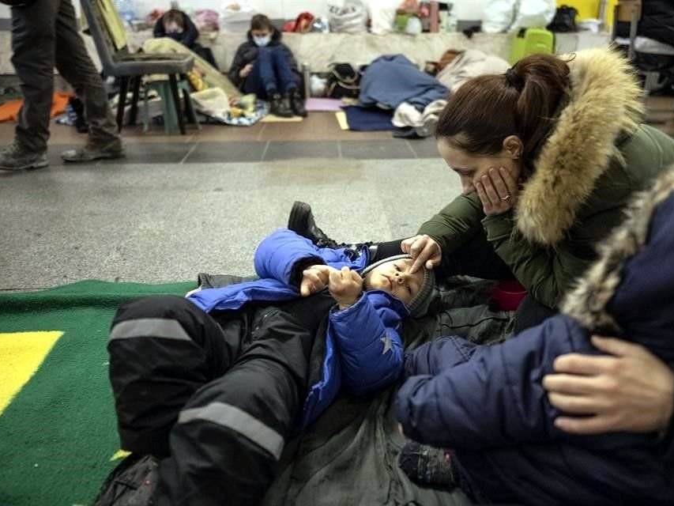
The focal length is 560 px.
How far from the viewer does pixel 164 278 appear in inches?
81.1

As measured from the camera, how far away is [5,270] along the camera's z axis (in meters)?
2.13

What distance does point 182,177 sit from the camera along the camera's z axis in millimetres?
3240

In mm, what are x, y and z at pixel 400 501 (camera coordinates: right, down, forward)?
(124, 488, 1093)

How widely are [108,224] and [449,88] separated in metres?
3.37

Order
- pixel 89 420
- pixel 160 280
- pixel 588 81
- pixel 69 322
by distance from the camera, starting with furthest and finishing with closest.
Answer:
pixel 160 280 > pixel 69 322 > pixel 89 420 > pixel 588 81

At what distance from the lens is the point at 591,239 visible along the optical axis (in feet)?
3.82

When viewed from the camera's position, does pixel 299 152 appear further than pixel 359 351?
Yes

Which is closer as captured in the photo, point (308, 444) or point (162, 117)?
point (308, 444)

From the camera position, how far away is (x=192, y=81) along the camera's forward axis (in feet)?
15.7

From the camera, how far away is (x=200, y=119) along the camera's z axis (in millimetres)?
4701

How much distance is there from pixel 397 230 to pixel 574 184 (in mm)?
1374

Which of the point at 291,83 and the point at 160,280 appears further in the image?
the point at 291,83

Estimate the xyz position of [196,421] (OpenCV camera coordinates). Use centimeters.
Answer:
(-23, 28, 93)

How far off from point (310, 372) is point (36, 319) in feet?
3.22

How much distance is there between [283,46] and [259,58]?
27cm

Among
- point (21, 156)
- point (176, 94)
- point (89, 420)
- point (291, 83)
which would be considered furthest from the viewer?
point (291, 83)

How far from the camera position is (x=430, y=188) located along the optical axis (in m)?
2.99

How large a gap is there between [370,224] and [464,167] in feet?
4.10

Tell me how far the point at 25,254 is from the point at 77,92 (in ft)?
5.15

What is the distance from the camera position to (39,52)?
3.01 m

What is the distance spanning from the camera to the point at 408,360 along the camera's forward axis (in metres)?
1.41

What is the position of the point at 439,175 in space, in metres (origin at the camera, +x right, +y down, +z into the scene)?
(0.59, -0.44, 3.20)
